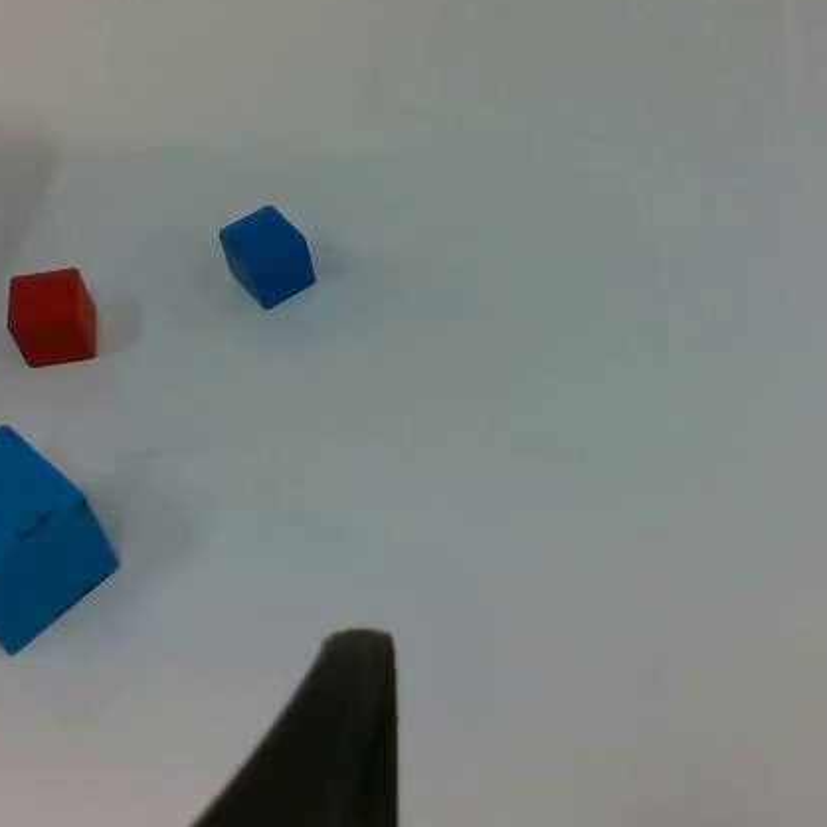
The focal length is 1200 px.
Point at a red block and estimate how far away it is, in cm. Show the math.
Pixel: (48, 303)
Edges: (44, 273), (59, 363)
Size in pixels = √((59 - 44)² + (363 - 273)²) = 91 px
Real size ≈ 3.9 cm
Distance from the camera = focal length × real size / size in pixels = 1200 × 3.9 / 91 = 51.4 cm
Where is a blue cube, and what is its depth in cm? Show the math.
Pixel: (270, 258)
Edges: (247, 216), (291, 296)
Size in pixels = √((291 - 247)² + (296 - 216)²) = 91 px
Real size ≈ 4.0 cm
Distance from the camera = focal length × real size / size in pixels = 1200 × 4.0 / 91 = 52.7 cm
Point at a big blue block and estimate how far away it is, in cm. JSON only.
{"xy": [0, 525], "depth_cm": 41.3}
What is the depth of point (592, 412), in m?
0.492
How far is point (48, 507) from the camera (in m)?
0.416
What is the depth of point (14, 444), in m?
0.436
